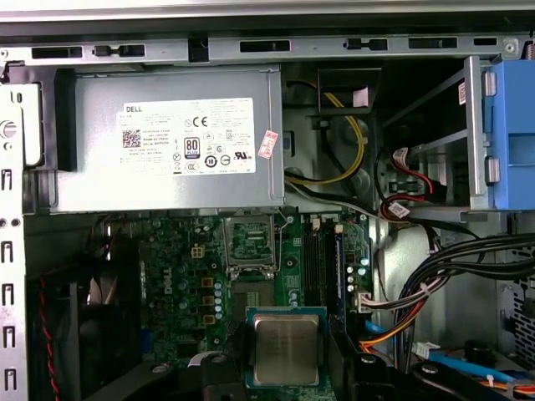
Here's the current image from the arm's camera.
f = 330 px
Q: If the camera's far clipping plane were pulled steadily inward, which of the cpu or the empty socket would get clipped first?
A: The empty socket
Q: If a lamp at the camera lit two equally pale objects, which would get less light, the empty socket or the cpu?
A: The empty socket
